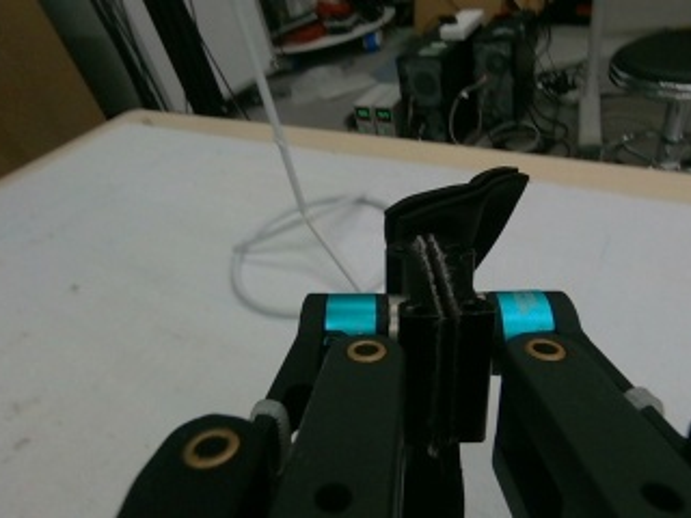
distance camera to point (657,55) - 38.3 in
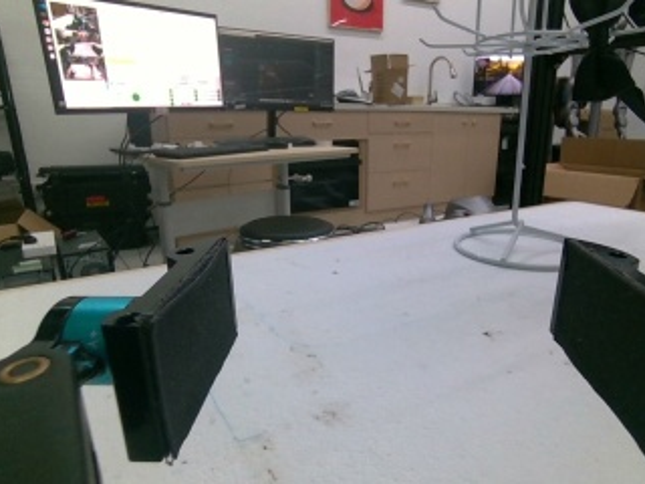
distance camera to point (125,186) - 94.5 in
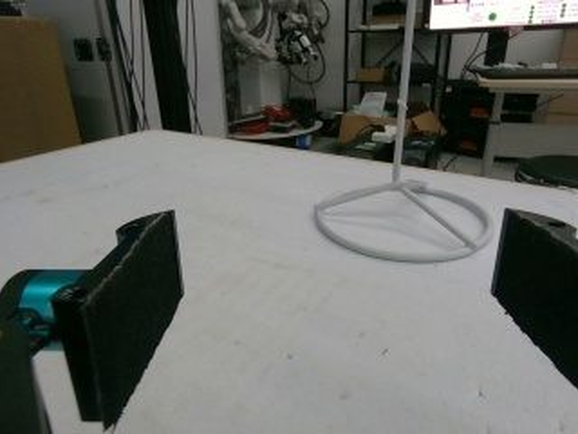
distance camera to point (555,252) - 3.1 in
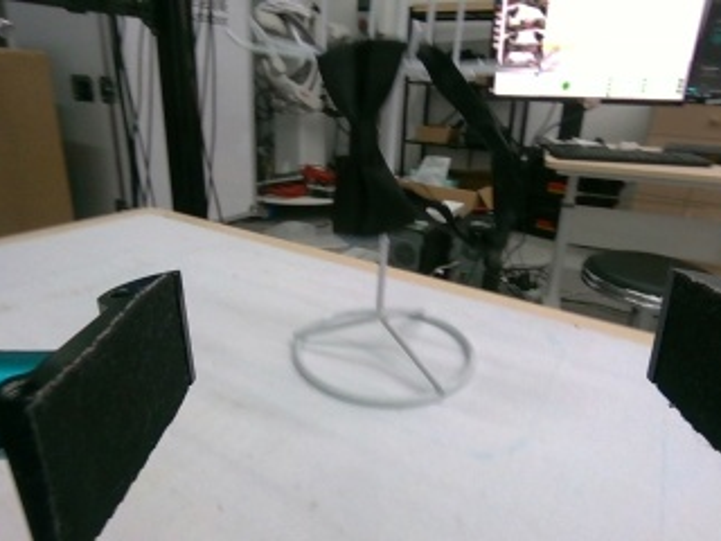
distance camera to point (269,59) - 106.3 in
